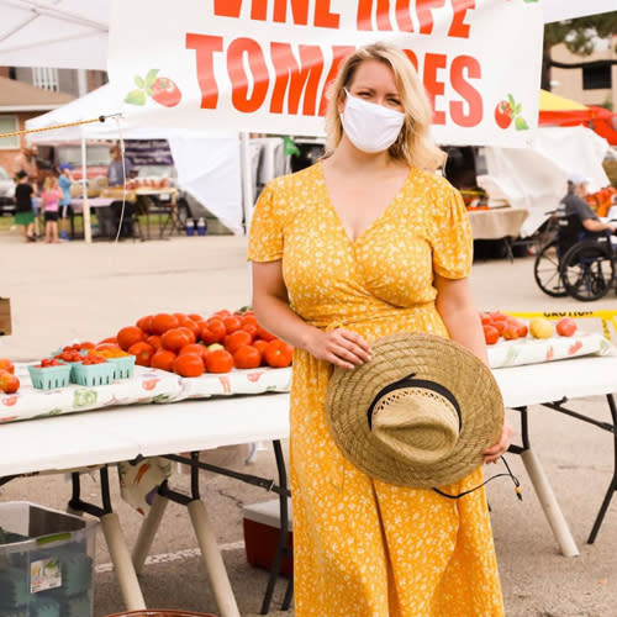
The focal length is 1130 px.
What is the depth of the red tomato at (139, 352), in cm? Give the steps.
Edges: (134, 344), (150, 365)
Real span ≈ 10.3 cm
Span in pixels = √((150 - 134)² + (365 - 344)²) = 26 px
Distance from the camera = focal length × real span / span in pixels = 1130 × 10.3 / 26 = 447.7 cm
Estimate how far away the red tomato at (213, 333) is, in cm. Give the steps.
Edges: (211, 318), (211, 345)
Real span ≈ 10.7 cm
Span in pixels = 345 - 318 = 27 px
Distance from the camera = focal length × real span / span in pixels = 1130 × 10.7 / 27 = 447.8 cm
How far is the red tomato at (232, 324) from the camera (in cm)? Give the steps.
Edges: (228, 316), (232, 333)
Real span ≈ 7.3 cm
Span in pixels = √((232 - 228)² + (333 - 316)²) = 17 px
Distance from the camera = focal length × real span / span in pixels = 1130 × 7.3 / 17 = 485.2 cm
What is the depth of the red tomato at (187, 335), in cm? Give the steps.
Edges: (182, 326), (195, 343)
Real span ≈ 8.4 cm
Span in pixels = √((195 - 182)² + (343 - 326)²) = 21 px
Distance from the camera = focal length × real span / span in pixels = 1130 × 8.4 / 21 = 452.0 cm
